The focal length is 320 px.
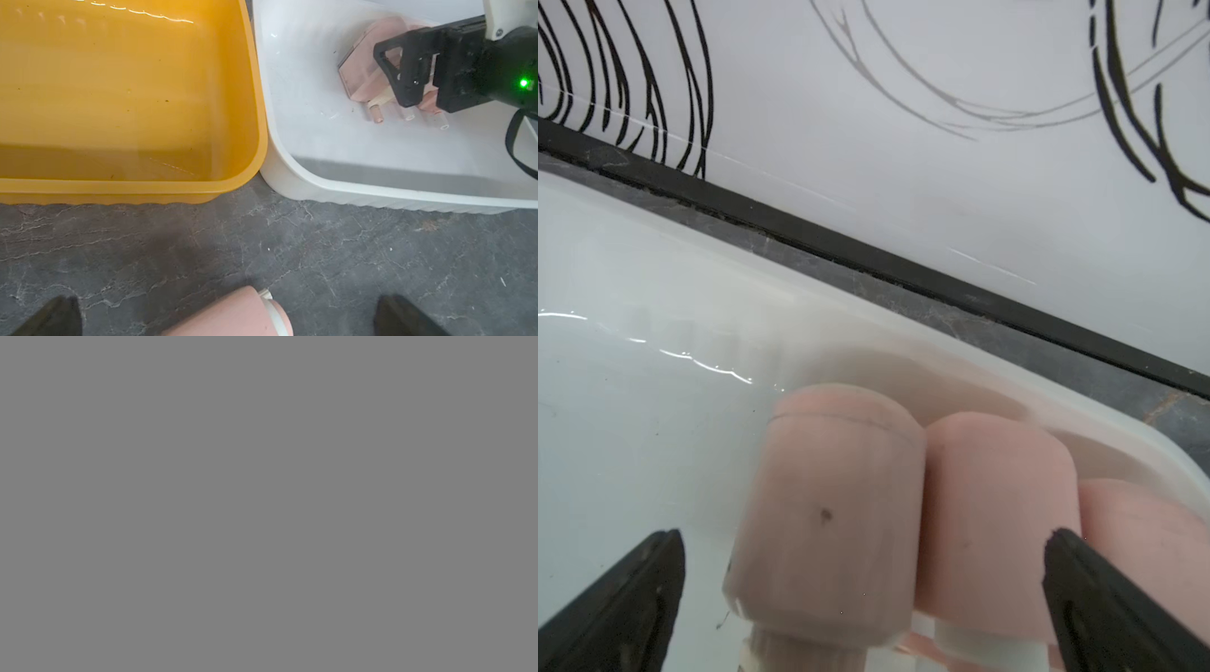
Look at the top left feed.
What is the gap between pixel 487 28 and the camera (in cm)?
27.4

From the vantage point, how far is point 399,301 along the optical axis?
3.91 inches

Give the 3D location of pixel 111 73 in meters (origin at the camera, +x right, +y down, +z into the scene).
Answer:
(-0.160, -0.089, 0.296)

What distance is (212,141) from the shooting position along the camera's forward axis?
31.4 centimetres

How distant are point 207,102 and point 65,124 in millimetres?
138

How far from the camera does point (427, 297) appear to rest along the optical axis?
35.6 centimetres

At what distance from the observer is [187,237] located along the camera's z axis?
0.896 feet

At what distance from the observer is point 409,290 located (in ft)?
1.15

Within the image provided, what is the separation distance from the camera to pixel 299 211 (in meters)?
0.33

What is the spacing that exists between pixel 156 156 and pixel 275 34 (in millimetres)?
226

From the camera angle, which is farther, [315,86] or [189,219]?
[315,86]

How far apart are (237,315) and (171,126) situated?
0.18 m

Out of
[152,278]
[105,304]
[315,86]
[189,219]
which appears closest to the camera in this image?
[105,304]

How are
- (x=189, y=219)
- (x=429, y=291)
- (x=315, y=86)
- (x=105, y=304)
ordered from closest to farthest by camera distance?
(x=105, y=304) < (x=189, y=219) < (x=429, y=291) < (x=315, y=86)

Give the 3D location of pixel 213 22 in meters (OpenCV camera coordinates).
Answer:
(-0.066, -0.159, 0.351)

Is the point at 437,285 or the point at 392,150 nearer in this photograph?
the point at 437,285

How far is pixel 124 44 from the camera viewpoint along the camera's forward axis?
1.028 ft

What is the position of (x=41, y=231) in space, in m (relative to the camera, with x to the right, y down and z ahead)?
(-0.173, 0.046, 0.227)

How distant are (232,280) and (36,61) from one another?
26.1 cm

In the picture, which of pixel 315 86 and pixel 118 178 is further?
pixel 315 86

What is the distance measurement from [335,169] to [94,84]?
267mm

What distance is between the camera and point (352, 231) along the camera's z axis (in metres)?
0.35

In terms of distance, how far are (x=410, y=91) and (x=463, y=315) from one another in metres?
0.22
